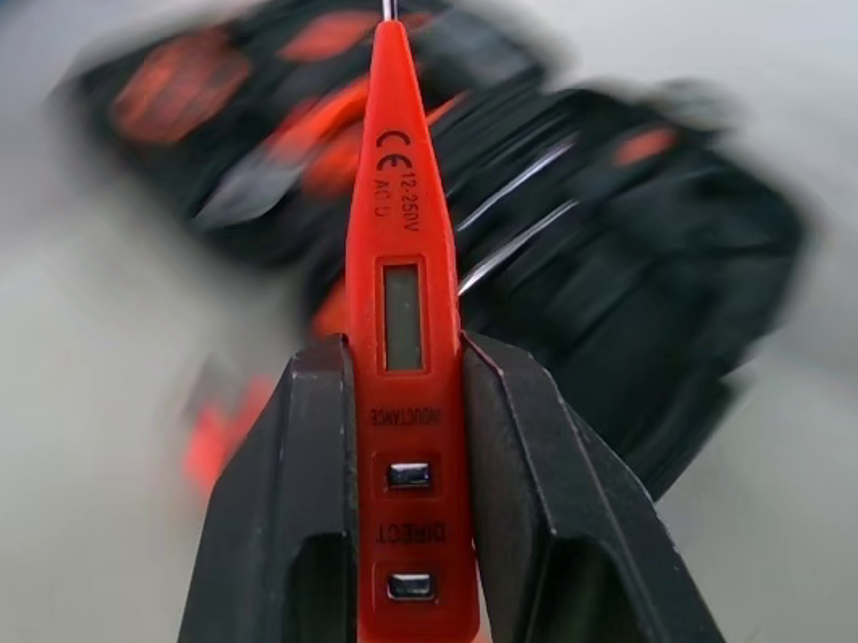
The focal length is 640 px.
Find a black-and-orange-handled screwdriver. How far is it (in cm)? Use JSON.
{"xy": [417, 563], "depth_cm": 8.2}
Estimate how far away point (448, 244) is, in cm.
9.5
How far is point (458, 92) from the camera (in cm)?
28.0
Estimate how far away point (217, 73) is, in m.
0.250
